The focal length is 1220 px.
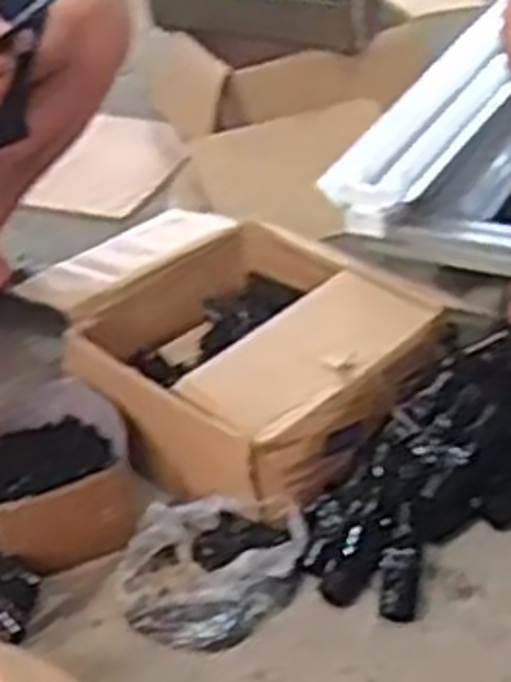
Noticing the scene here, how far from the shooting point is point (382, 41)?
1.911m

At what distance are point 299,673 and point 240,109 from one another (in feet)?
3.264

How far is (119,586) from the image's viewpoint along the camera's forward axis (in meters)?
1.199

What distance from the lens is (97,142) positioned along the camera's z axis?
1900 millimetres

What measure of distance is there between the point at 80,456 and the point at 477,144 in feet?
1.833

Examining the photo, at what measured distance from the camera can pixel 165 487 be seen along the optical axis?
1.304 meters

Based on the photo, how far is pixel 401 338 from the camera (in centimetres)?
126.9

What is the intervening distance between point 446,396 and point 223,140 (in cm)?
74.3

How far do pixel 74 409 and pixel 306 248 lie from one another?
0.332m

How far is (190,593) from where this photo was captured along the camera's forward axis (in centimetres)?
115.9

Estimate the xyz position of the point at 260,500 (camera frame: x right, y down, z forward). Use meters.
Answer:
(0.005, 0.162, 1.230)

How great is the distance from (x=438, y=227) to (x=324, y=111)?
545 millimetres

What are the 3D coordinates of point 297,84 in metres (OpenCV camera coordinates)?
(0.062, -0.382, 1.871)

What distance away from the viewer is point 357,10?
5.973 feet

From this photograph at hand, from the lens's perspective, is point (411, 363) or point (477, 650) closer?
point (477, 650)

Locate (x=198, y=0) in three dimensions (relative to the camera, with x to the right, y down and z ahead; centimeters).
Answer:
(-8.8, -52.3, 194.4)

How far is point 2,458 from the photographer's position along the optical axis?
4.356ft

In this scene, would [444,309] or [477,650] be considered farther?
[444,309]

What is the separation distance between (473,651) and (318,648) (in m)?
0.142

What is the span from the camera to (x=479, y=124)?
1.358m

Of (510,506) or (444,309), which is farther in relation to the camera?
(444,309)
